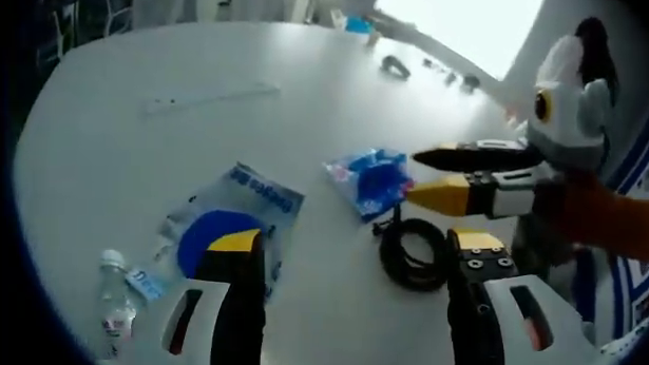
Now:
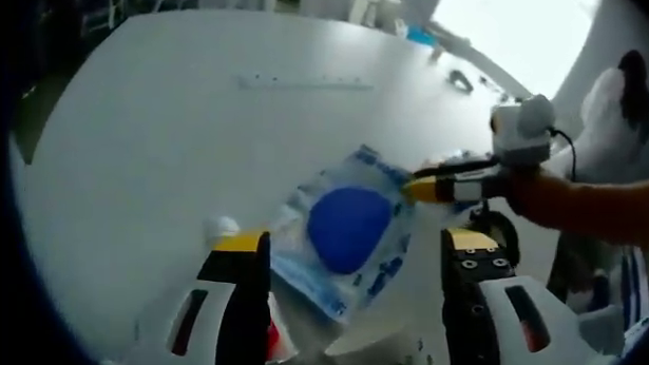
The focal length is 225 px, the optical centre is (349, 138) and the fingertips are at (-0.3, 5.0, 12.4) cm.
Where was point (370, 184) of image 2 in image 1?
[241, 205]
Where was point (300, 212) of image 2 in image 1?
[171, 240]
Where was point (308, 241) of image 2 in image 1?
[178, 267]
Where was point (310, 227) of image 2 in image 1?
[180, 254]
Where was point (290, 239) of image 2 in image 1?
[163, 266]
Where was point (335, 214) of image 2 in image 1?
[204, 239]
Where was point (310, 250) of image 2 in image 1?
[180, 276]
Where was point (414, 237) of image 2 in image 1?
[289, 261]
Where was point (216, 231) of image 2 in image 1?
[105, 262]
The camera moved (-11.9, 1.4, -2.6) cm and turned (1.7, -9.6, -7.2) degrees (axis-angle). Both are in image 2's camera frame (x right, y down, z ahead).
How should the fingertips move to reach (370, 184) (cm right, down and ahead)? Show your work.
Match in image 1: (241, 205)
Lens distortion: too large to triangulate
Depth ≈ 27.2 cm
Right of the camera = (x - centre x) · depth / focal length = (370 - 349) · 27.2 / 225 = 2.5 cm
Down from the camera = (y - centre y) · depth / focal length = (184 - 138) · 27.2 / 225 = 5.6 cm
Offset = (right, down, depth) - fingertips = (2.5, 5.6, 27.2) - (-0.3, 5.0, 12.4) = (2.8, 0.6, 14.8) cm
Between the fingers? no
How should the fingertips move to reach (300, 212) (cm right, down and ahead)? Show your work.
Match in image 1: (171, 240)
Lens distortion: too large to triangulate
Depth ≈ 21.2 cm
Right of the camera ≈ -5.0 cm
Down from the camera ≈ 7.4 cm
Offset = (right, down, depth) - fingertips = (-5.0, 7.4, 21.2) - (-0.3, 5.0, 12.4) = (-4.7, 2.4, 8.8) cm
Between the fingers? no
